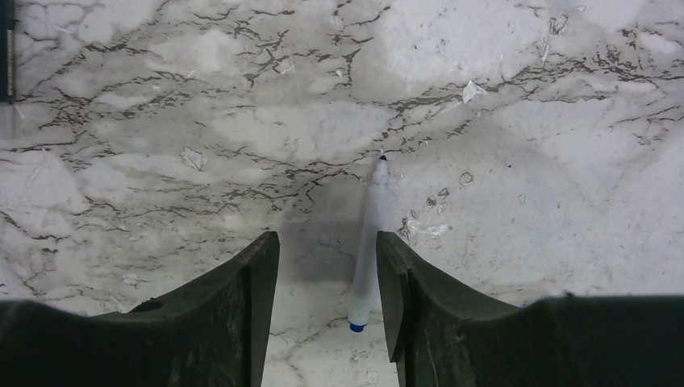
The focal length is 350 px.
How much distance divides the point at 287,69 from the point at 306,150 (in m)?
0.034

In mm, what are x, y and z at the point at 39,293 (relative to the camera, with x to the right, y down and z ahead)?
(-147, 47, 167)

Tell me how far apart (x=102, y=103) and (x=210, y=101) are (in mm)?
46

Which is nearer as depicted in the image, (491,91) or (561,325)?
(561,325)

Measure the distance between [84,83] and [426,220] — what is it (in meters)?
0.158

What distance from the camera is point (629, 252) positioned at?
16.8 centimetres

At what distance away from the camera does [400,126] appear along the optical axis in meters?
0.151

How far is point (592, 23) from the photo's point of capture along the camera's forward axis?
5.59 inches

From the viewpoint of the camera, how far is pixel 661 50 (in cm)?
14.5

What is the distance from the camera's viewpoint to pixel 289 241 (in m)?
0.163

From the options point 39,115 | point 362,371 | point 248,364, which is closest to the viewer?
point 248,364

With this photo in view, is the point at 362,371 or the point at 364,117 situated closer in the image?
the point at 364,117

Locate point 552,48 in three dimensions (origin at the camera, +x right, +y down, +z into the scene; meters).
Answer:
(0.086, -0.061, 0.144)

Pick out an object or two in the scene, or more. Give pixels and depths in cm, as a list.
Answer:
- uncapped white pen (367,242): 16.2 cm

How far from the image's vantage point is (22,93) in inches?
5.65

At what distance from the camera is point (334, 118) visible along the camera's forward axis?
0.149 m

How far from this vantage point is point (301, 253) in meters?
0.164

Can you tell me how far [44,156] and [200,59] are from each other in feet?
0.269
